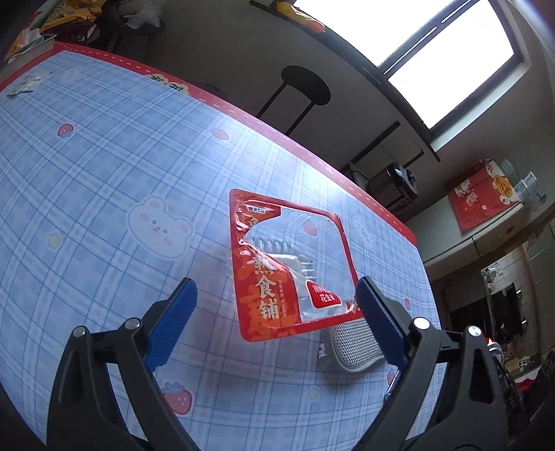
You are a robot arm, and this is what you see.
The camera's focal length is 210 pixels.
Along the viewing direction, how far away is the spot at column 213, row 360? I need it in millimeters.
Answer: Roughly 145 mm.
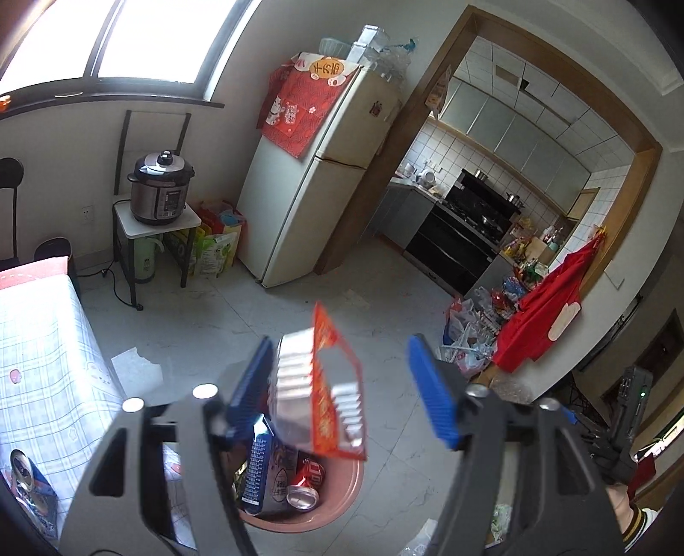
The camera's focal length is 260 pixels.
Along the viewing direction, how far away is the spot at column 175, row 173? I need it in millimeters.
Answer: Roughly 841 mm.
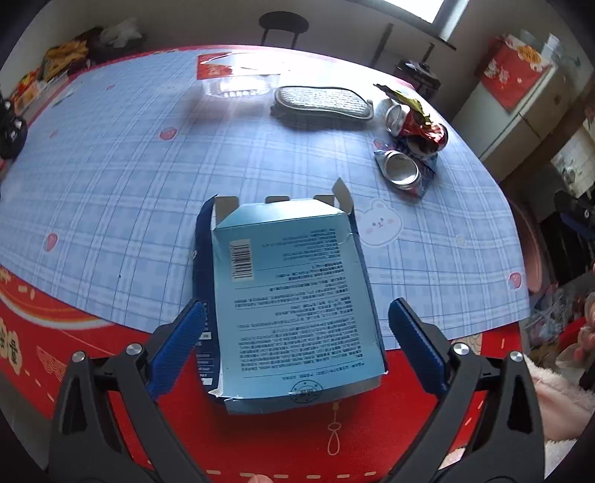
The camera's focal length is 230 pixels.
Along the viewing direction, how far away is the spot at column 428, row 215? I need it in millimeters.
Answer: Roughly 263 mm.
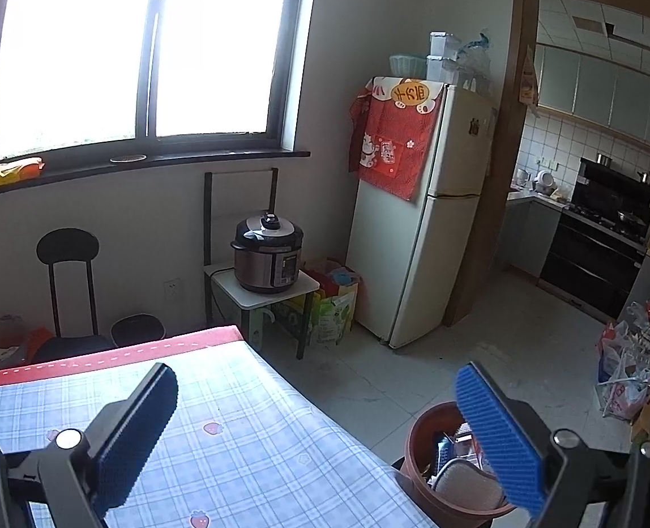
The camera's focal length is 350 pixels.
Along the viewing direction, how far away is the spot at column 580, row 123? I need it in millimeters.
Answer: Roughly 2589 mm.
